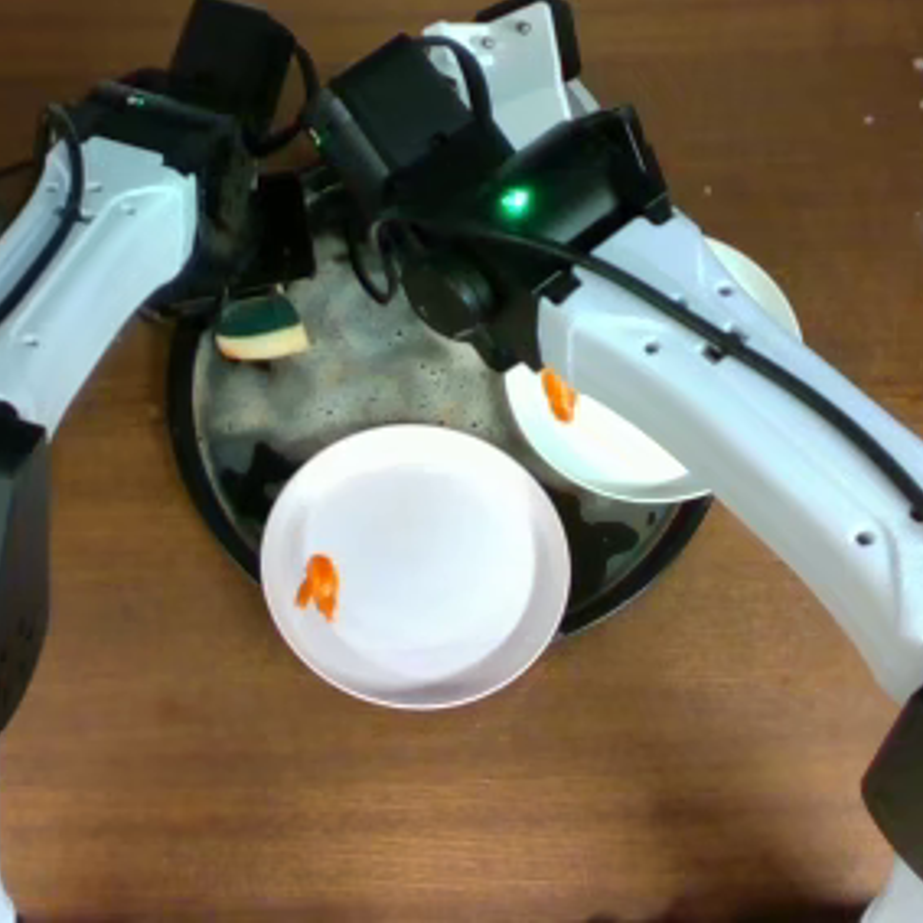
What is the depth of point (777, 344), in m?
0.501
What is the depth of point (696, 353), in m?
0.501
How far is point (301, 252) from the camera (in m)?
0.839
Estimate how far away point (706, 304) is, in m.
0.511
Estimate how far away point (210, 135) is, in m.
0.661
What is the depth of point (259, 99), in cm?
75.6
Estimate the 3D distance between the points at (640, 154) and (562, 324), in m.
0.180
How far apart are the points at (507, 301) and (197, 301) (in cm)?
33.3
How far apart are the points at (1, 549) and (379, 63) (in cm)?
24.2
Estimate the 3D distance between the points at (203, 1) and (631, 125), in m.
0.222
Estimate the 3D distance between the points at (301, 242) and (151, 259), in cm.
21.7
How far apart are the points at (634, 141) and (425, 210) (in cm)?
13.3
